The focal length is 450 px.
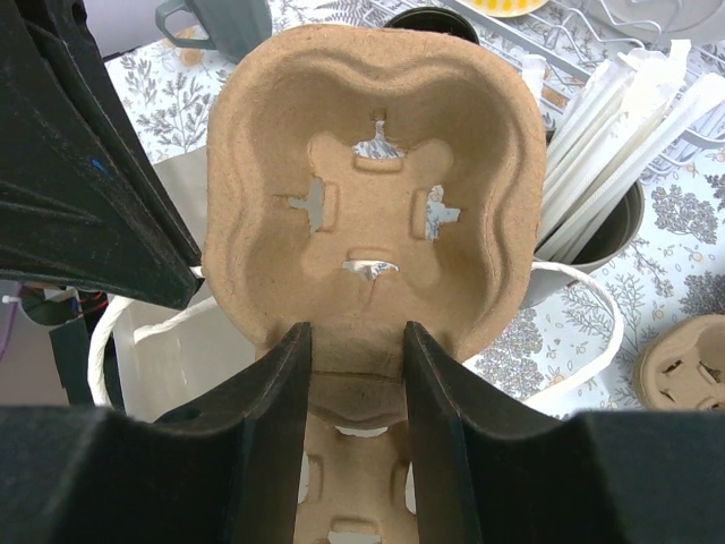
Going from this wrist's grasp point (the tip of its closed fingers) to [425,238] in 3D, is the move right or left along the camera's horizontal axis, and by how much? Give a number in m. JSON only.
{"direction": "right", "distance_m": 0.026}

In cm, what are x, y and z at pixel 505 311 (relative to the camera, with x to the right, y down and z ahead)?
(4.5, 1.1, 13.9)

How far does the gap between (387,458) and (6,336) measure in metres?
0.49

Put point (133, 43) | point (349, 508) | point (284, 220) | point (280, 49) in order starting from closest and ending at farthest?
point (280, 49), point (284, 220), point (349, 508), point (133, 43)

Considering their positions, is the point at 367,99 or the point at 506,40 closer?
the point at 367,99

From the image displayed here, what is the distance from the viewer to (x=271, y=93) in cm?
14.1

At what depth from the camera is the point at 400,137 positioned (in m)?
0.16

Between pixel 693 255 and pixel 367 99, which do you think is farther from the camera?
pixel 693 255

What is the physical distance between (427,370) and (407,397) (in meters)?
0.04

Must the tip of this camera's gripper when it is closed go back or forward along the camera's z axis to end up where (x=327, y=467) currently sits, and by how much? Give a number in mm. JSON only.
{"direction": "forward", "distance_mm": 35}

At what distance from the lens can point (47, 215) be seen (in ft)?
0.39

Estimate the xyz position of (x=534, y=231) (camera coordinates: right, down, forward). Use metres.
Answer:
(0.053, -0.014, 0.137)

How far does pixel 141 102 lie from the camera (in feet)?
1.76

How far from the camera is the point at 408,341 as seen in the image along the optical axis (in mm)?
134

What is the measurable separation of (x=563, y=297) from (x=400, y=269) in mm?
315

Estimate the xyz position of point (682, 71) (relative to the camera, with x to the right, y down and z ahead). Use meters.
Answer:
(0.183, -0.117, 0.252)

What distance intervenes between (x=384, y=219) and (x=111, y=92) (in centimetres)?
10.2

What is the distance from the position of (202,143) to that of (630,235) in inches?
17.50

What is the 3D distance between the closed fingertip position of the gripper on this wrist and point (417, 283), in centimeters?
4.2

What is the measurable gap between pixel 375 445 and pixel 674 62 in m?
0.27

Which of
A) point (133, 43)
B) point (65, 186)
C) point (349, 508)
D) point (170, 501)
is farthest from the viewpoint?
point (133, 43)

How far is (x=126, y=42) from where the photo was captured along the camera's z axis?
1.892ft

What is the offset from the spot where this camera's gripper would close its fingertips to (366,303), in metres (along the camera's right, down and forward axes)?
(0.003, -0.010, 0.010)

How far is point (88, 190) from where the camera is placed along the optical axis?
115 mm

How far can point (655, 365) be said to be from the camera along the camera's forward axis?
0.36 meters

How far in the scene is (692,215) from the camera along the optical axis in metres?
0.45

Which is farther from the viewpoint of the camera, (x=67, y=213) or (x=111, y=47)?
(x=111, y=47)
